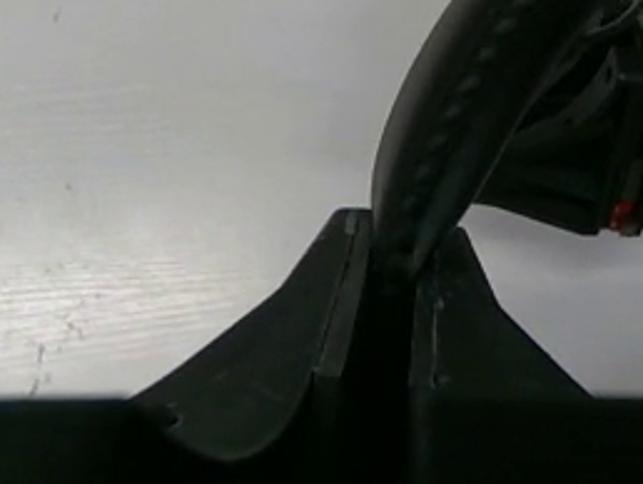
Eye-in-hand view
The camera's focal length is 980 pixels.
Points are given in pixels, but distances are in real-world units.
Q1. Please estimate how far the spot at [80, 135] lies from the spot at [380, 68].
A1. Just about 17.2 centimeters.

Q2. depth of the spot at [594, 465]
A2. It's roughly 3.2 centimeters from the lens.

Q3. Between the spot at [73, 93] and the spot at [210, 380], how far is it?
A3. Close to 49.1 centimeters.

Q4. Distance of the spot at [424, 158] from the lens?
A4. I'd estimate 11.5 centimeters.

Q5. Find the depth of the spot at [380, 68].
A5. Depth: 57.2 centimeters.

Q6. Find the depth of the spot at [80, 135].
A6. About 55.0 centimeters.

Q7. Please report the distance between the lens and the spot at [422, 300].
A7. 10.7 centimeters or so.

